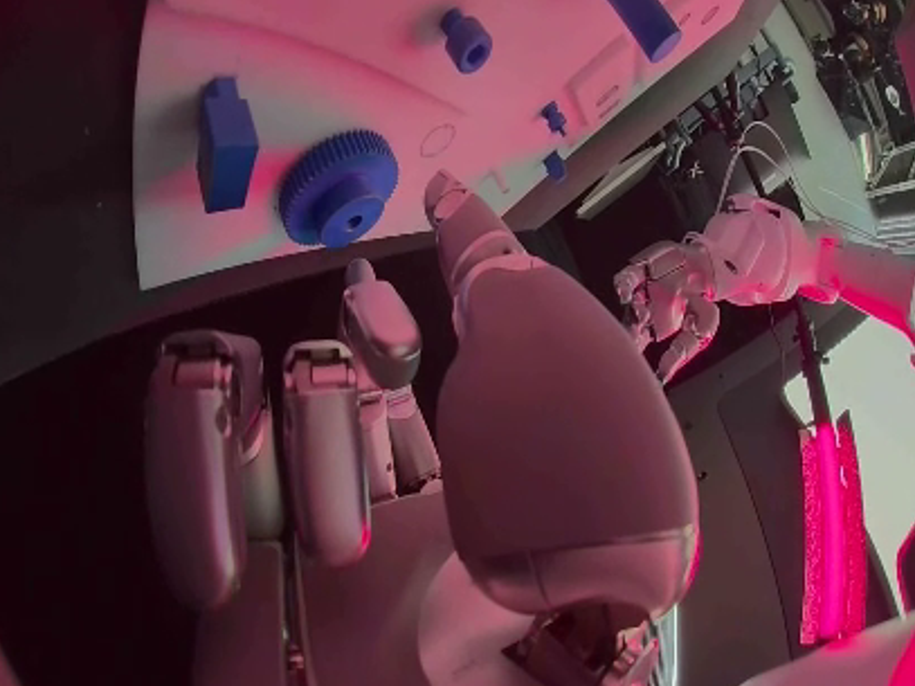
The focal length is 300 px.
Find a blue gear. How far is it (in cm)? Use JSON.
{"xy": [338, 185], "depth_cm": 12.1}
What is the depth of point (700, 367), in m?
2.302
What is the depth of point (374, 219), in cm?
14.7
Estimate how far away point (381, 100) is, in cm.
11.2
